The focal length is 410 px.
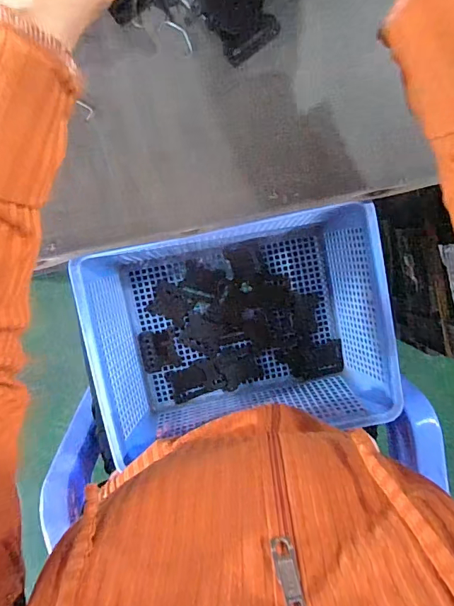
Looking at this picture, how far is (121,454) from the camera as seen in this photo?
41.9cm

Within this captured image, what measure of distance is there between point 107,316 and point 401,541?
1.120 feet

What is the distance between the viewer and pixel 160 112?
0.342m

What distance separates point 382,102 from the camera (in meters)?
0.349

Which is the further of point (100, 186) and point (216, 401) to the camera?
point (216, 401)

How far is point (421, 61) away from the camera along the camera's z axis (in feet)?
0.770

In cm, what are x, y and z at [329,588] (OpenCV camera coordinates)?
(4.5, 12.4, 18.4)

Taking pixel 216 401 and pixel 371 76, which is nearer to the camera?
pixel 371 76

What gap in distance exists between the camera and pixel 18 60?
0.185 metres

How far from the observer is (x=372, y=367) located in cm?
46.3

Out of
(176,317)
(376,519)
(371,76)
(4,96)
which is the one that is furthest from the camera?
(176,317)

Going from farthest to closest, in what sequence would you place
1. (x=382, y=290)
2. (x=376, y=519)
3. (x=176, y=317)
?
(x=176, y=317), (x=382, y=290), (x=376, y=519)

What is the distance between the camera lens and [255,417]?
1.238 feet

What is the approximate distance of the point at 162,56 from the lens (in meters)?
0.332

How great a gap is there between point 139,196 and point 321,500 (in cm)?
26.8

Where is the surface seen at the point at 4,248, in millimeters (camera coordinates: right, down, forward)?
(-121, -30, 221)

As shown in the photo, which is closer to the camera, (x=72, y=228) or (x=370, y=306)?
(x=72, y=228)

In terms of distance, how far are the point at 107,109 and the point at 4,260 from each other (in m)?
0.180

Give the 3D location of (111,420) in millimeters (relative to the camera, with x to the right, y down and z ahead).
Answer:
(-116, 117, 415)

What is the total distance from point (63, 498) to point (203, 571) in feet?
1.115

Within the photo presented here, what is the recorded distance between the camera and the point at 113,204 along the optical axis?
13.82 inches

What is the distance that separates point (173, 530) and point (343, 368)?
352 millimetres

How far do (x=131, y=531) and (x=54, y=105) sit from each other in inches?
8.89
